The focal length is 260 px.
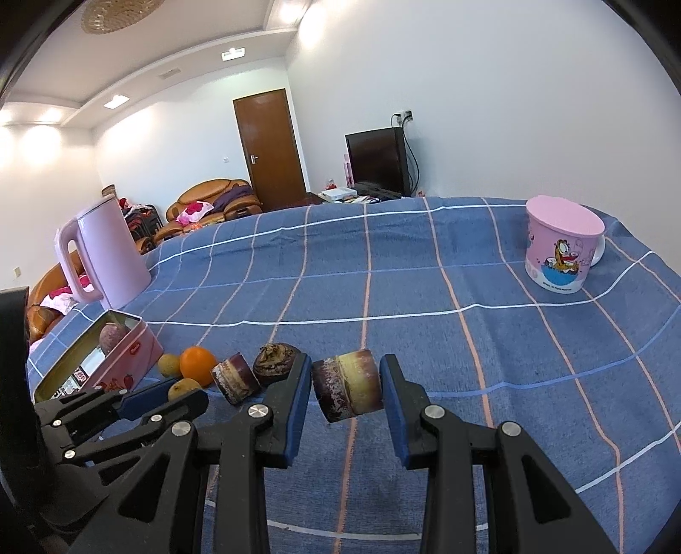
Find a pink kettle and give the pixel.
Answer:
(104, 256)

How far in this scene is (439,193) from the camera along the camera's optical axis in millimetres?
1373

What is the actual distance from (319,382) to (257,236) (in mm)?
325

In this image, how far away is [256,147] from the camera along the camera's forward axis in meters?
3.562

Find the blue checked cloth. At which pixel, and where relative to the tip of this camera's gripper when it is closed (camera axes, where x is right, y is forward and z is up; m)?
[404,277], offset (0.069, 0.163, 0.054)

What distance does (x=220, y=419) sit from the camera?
0.548 ft

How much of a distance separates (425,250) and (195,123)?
4.432m

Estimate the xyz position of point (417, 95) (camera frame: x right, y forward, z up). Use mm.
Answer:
(427, 1144, 1137)

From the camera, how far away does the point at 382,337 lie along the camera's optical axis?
0.218m

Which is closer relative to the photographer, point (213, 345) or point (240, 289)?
point (213, 345)

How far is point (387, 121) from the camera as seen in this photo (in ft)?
5.035

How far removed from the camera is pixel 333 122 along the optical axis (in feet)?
7.733

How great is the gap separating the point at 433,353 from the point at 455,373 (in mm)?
26

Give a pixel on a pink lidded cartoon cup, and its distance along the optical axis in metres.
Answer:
(560, 249), 0.193 metres

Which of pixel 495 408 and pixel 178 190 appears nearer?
pixel 495 408

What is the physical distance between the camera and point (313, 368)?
116 mm

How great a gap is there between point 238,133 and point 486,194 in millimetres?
3864

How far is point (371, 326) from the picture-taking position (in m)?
0.232

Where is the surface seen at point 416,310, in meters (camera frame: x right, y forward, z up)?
(0.069, 0.240, -0.016)

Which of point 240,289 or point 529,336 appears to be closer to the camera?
point 529,336
